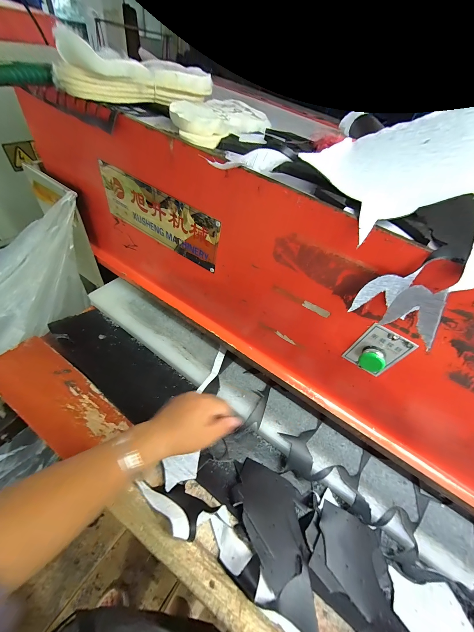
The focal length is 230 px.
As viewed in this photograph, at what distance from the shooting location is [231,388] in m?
0.51

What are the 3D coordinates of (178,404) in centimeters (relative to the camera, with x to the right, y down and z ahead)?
(-8.3, 12.5, 32.9)

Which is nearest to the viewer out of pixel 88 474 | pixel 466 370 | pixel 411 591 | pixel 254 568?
pixel 88 474

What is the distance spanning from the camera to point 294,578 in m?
0.35

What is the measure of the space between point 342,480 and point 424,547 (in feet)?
0.52

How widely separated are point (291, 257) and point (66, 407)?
1.585ft

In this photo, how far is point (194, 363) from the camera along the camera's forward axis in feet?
1.75

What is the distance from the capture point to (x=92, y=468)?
0.27 metres

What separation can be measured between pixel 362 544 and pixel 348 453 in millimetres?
135

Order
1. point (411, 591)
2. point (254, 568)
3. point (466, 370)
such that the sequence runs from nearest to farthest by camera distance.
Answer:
point (466, 370)
point (254, 568)
point (411, 591)

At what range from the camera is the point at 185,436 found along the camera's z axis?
1.019 ft

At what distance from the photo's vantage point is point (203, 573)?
12.34 inches

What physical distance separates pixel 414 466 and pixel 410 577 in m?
0.17

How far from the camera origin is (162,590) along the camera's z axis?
86.9 cm

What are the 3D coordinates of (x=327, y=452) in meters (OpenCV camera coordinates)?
(0.178, 0.268, 0.461)

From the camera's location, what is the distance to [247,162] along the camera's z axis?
251 millimetres

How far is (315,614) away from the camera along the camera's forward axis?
1.090ft

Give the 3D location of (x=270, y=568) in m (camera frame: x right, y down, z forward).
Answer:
(0.049, 0.372, 0.345)

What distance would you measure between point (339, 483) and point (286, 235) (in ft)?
1.48

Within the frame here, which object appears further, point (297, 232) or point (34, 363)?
point (34, 363)

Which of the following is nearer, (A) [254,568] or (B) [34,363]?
(A) [254,568]

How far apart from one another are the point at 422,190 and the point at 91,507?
53.1cm

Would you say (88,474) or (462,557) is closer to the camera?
(88,474)
